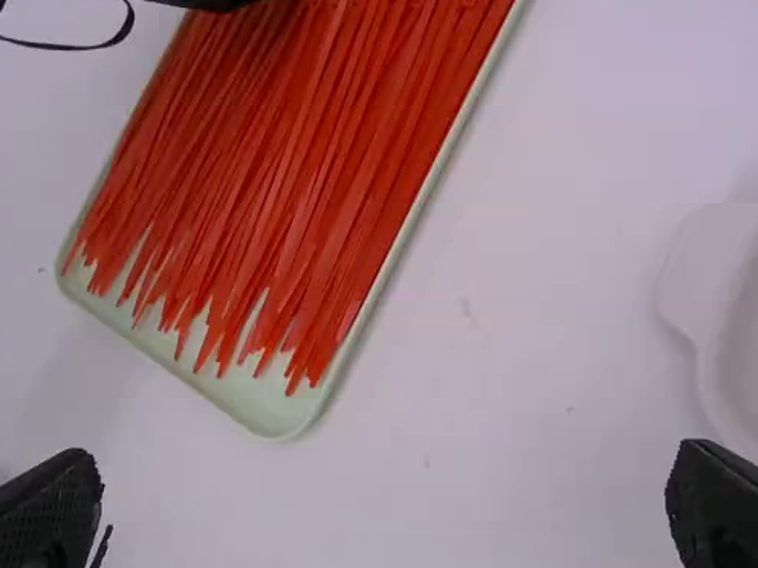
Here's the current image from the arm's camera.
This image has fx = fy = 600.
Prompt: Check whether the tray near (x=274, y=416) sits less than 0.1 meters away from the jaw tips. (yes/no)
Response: No.

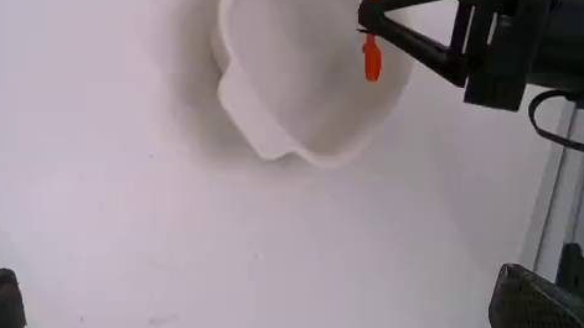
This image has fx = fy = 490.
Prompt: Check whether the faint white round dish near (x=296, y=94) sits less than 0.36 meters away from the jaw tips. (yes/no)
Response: Yes.

